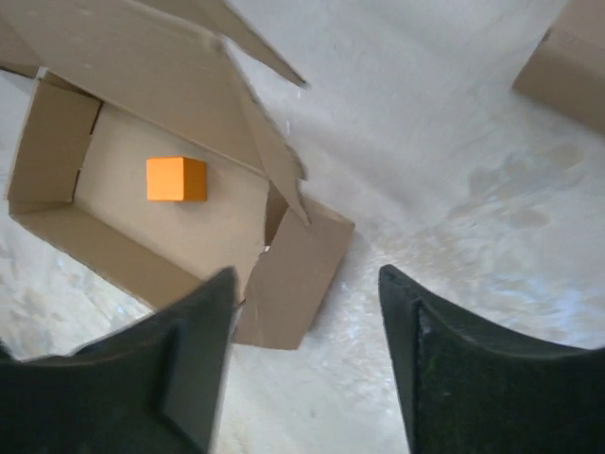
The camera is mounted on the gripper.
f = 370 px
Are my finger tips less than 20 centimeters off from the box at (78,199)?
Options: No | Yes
No
